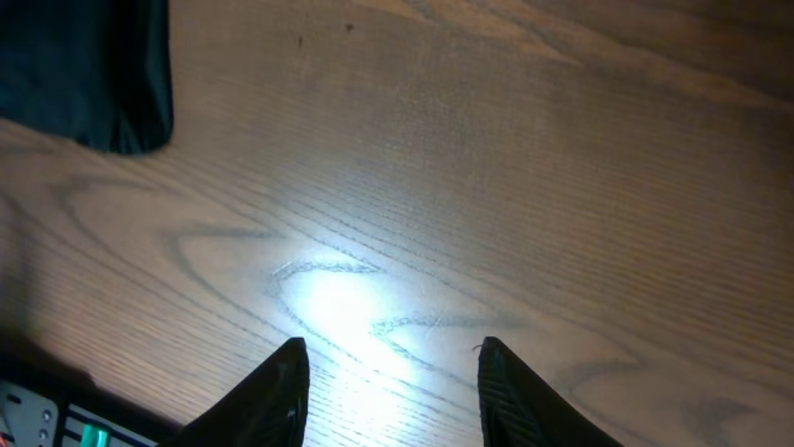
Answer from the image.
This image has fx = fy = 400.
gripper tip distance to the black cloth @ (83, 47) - 383 millimeters
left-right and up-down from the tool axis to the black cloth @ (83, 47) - left: 253 millimeters and up: 65 millimeters
